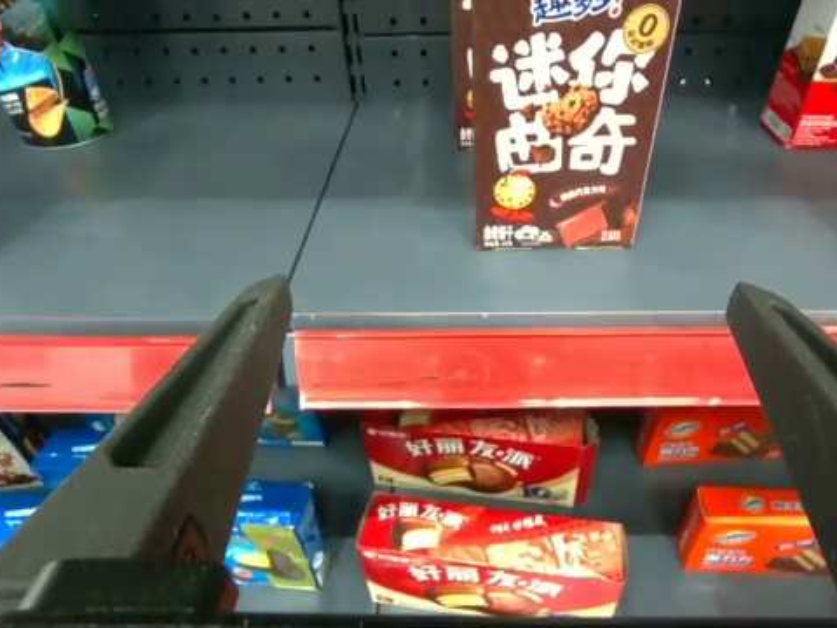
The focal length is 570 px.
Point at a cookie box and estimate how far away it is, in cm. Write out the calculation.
Location: (564, 121)
Endpoints: (475, 124), (656, 124)
Size in pixels = 656 - 475 = 181 px
Physical size ≈ 8.9 cm
Depth = focal length * physical size / size in pixels = 570 * 8.9 / 181 = 28.0 cm
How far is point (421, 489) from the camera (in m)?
0.67
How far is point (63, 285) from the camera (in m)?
0.31
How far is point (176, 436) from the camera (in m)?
0.08
